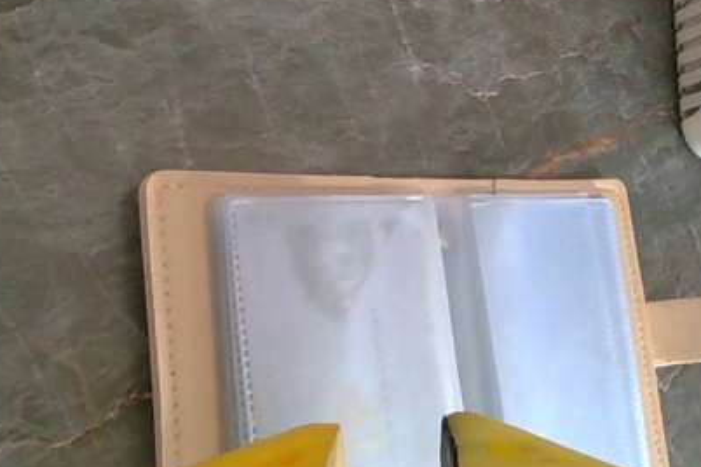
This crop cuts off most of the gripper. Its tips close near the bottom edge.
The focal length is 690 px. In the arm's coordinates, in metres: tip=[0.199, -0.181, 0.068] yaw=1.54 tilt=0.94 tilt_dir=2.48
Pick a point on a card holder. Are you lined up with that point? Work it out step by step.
Card holder: pixel (185, 321)
Spot straight below the gripper: (235, 433)
Gap right in the image ≈ -0.011 m
Gap up in the image ≈ 0.021 m
Image right, in the arm's axes = (cos(yaw), sin(yaw)) = (cos(1.54), sin(1.54)) = (0.031, 1.000)
Image up, in the arm's axes = (-sin(yaw), cos(yaw)) = (-1.000, 0.031)
Move = gap right × image right + gap up × image up = -0.011 × (0.031, 1.000) + 0.021 × (-1.000, 0.031) = (-0.021, -0.010) m
Target = tip + move = (0.199, -0.181) + (-0.021, -0.010) = (0.178, -0.191) m
Distance to move = √((-0.021)² + (-0.010)²) = 0.023 m
Lined up (within 0.02 m)? 0.023 ≥ 0.02, so no
